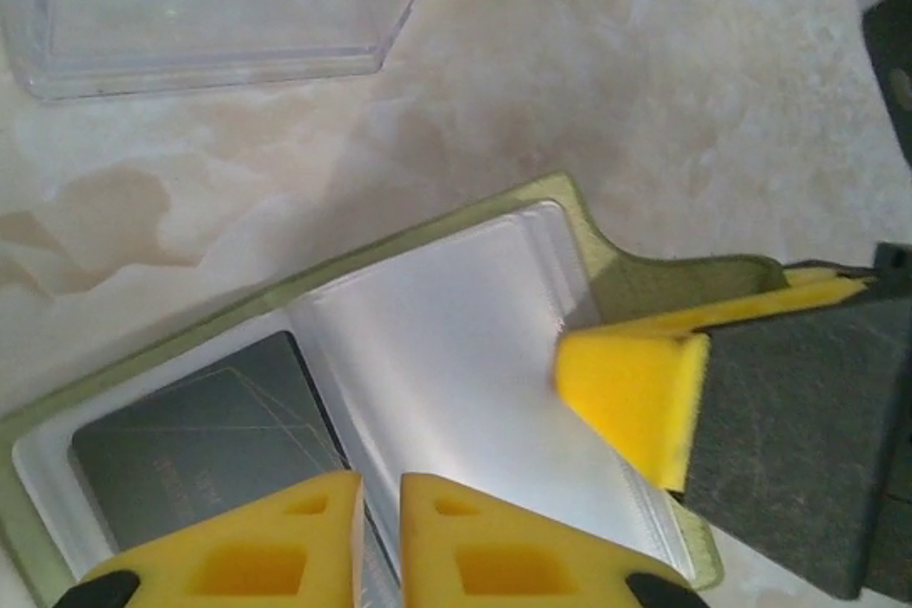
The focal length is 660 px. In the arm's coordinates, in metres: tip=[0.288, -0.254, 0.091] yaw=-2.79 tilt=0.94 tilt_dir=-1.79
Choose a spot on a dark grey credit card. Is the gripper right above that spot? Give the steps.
Dark grey credit card: pixel (232, 434)
Where the gripper would land: (192, 486)
Error right in the image: about 0.009 m
Error up in the image: about 0.012 m
Image right, in the arm's axes = (cos(yaw), sin(yaw)) = (cos(-2.79), sin(-2.79)) = (-0.939, -0.344)
Image up, in the arm's axes = (-sin(yaw), cos(yaw)) = (0.344, -0.939)
Move = error right * image right + error up * image up = 0.009 * (-0.939, -0.344) + 0.012 * (0.344, -0.939) = (-0.004, -0.014) m
Target = tip + move = (0.288, -0.254) + (-0.004, -0.014) = (0.284, -0.268) m
Length of the move = sqrt((-0.004)^2 + (-0.014)^2) = 0.015 m
Lined up (within 0.02 m)? 0.015 < 0.02, so yes
